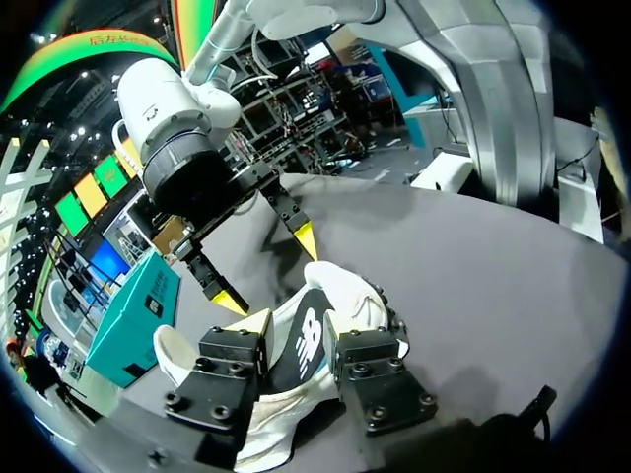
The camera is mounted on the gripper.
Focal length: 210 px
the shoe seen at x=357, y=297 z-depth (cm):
13.8
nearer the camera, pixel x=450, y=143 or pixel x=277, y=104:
pixel x=450, y=143
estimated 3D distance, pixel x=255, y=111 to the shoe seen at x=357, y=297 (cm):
245.9
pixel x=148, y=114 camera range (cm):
14.6
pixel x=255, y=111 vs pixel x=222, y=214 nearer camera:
pixel x=222, y=214
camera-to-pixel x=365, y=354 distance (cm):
7.0
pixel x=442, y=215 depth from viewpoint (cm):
26.8
